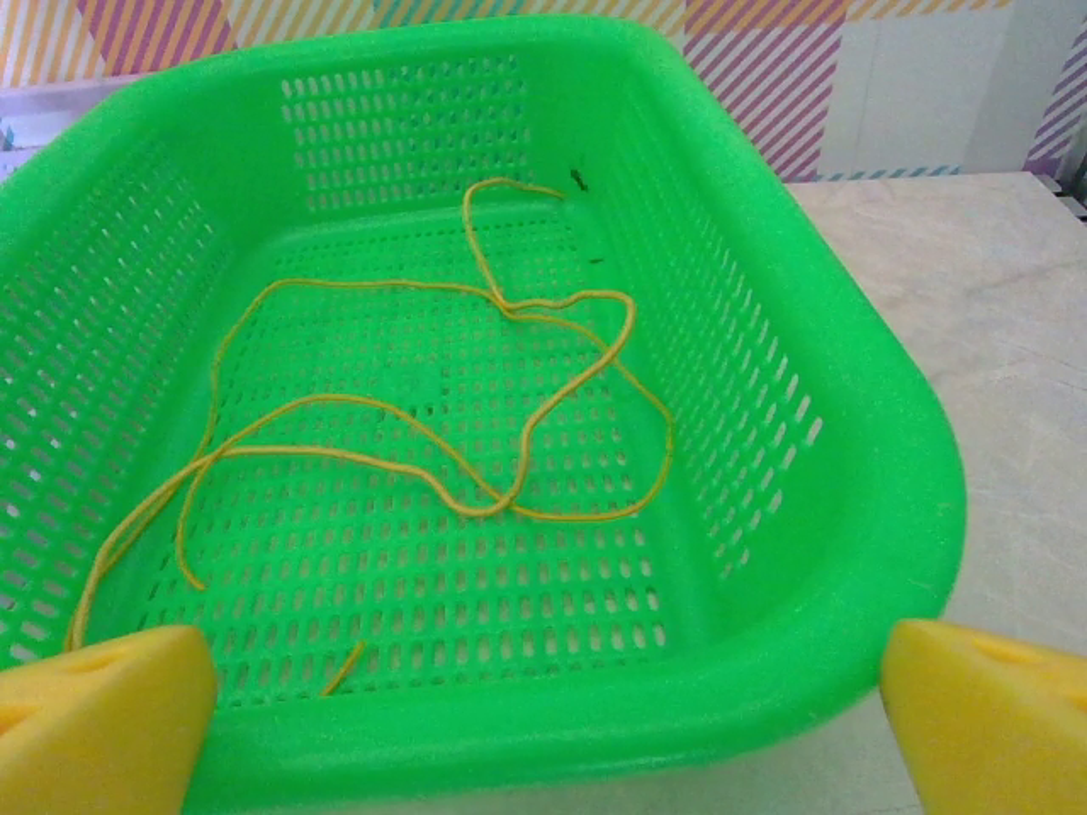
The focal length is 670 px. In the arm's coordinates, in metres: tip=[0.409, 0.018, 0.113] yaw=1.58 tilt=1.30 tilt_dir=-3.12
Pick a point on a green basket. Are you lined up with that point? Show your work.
Green basket: pixel (851, 425)
Where the gripper would land, going straight down: (550, 689)
Gap right in the picture ≈ 0.060 m
Gap up in the picture ≈ 0.049 m
Picture right, in the arm's axes = (cos(yaw), sin(yaw)) = (cos(1.58), sin(1.58)) = (-0.009, 1.000)
Picture up, in the arm's axes = (-sin(yaw), cos(yaw)) = (-1.000, -0.009)
Move = gap right · picture right + gap up · picture up = 0.060 · (-0.009, 1.000) + 0.049 · (-1.000, -0.009) = (-0.050, 0.060) m
Target = tip + move = (0.409, 0.018) + (-0.050, 0.060) = (0.359, 0.078) m
Length of the move = √((-0.050)² + 0.060²) = 0.078 m
Lined up (within 0.02 m)? 0.078 ≥ 0.02, so no
